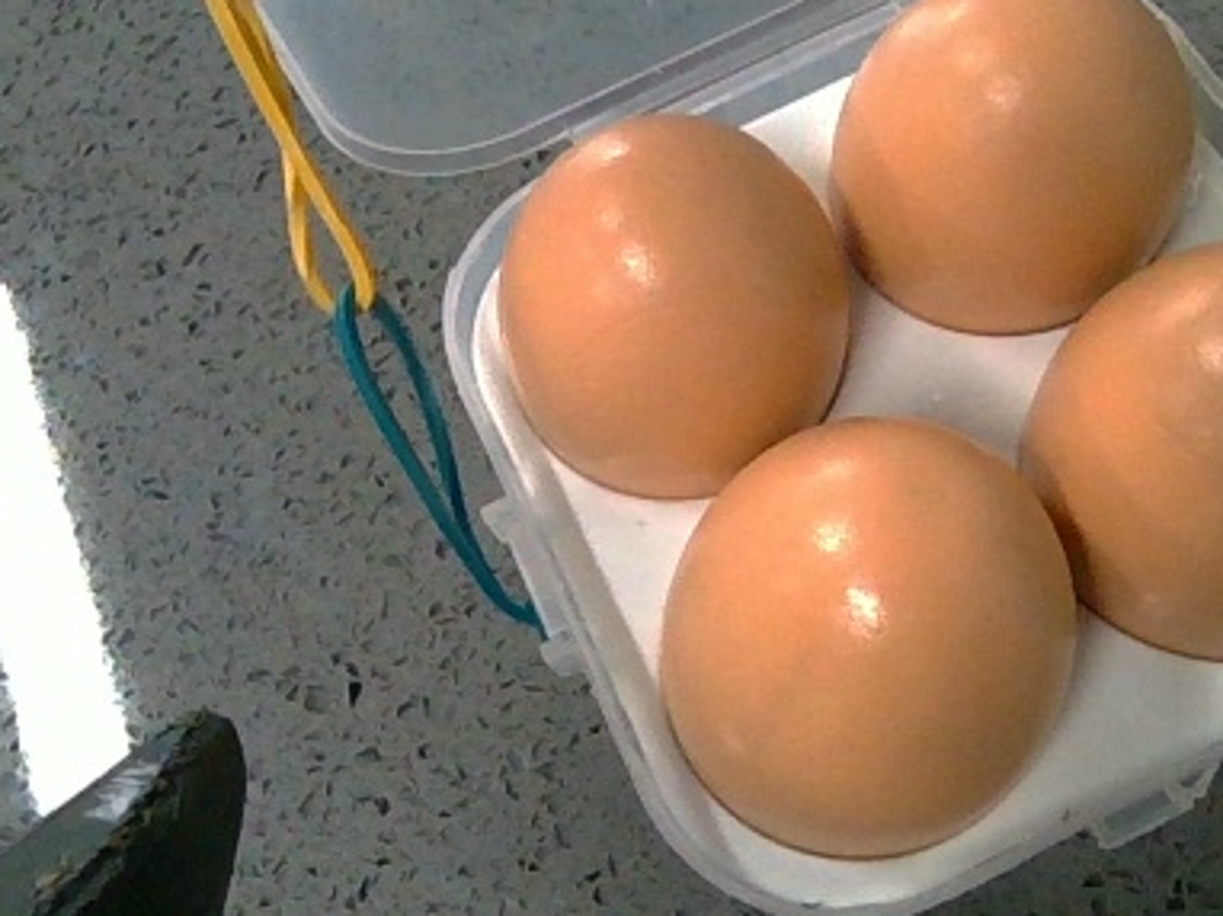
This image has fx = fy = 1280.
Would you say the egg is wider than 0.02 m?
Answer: yes
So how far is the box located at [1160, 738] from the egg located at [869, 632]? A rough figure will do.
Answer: About 0.04 m.
